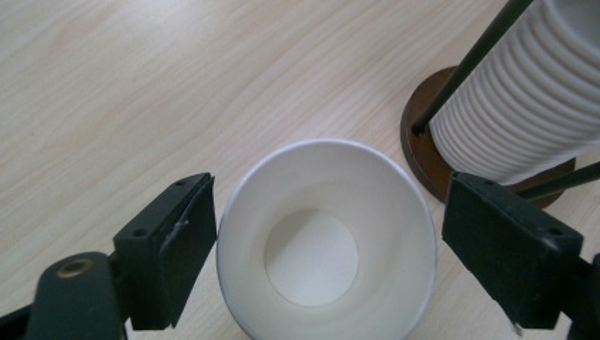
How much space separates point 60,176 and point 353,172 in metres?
0.184

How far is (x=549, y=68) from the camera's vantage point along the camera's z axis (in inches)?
4.20

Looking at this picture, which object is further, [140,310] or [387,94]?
[387,94]

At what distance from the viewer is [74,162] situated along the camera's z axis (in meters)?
0.190

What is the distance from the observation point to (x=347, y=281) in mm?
172

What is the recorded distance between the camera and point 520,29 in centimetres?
11.1

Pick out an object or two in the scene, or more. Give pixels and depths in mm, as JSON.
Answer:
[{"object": "white paper cup", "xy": [326, 255], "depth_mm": 177}]

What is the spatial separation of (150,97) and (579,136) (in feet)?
0.761

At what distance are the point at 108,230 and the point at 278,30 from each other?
17.6cm

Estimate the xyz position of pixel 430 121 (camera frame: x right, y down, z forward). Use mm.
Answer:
(82, -31, 192)

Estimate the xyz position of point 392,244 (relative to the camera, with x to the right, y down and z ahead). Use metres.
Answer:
(0.032, 0.026, 0.107)

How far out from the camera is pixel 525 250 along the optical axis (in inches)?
2.47

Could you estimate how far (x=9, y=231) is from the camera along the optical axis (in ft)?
0.575

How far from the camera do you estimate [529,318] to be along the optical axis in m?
0.063

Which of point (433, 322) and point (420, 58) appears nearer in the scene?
point (433, 322)

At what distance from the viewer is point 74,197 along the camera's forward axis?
18.3 centimetres

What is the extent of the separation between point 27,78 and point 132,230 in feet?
0.729

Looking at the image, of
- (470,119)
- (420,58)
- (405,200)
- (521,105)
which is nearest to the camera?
(405,200)
